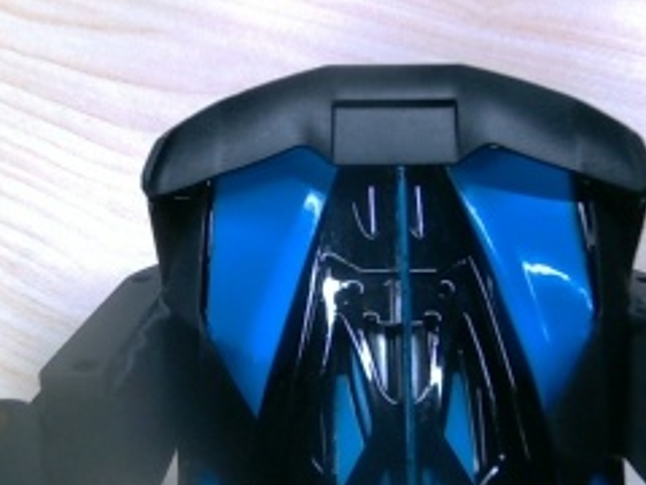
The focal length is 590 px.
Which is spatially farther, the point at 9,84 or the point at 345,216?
the point at 9,84

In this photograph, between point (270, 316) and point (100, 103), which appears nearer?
point (270, 316)

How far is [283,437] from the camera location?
7.7 cm

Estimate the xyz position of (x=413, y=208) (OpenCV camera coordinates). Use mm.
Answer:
(12, -4, 79)

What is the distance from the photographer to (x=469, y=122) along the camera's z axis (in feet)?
0.253

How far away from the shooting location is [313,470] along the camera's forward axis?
0.077 m

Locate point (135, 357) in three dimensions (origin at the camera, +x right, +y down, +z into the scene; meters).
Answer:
(-0.023, 0.014, 0.072)

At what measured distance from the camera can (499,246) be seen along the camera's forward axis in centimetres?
7.6

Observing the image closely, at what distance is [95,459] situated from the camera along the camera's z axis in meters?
0.066

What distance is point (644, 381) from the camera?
76 mm

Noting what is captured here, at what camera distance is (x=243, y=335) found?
7.8 cm

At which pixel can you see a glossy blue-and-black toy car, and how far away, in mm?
(397, 346), 77 mm

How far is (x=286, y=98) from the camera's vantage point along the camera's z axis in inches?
3.13

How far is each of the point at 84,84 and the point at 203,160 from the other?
0.126 meters

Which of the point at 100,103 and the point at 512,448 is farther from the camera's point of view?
the point at 100,103

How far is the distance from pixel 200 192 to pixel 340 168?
19 millimetres

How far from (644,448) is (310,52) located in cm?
14.0
